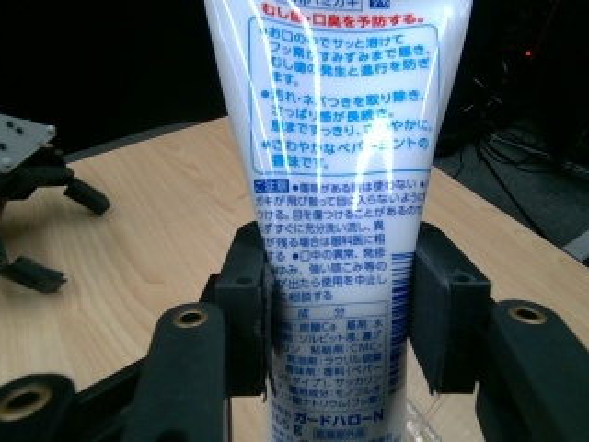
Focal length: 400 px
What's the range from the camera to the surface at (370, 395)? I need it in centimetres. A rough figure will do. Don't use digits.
Nine centimetres.

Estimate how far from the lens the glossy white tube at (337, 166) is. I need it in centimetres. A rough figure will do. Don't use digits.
Eight centimetres.

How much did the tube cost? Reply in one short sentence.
I can't tell the price from the photo.

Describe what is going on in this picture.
A black robotic gripper is holding a white tube covered in blue Japanese text, with a line of red text near the top. Behind it is a light wooden table, with part of another dark mechanical device at the left. The background is dark, with some cables on the right.

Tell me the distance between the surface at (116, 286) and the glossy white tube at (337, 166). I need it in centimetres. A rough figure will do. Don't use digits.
Thirty-one centimetres.

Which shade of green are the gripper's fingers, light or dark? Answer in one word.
Black

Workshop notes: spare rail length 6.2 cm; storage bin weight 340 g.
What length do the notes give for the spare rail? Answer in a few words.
6.2 cm

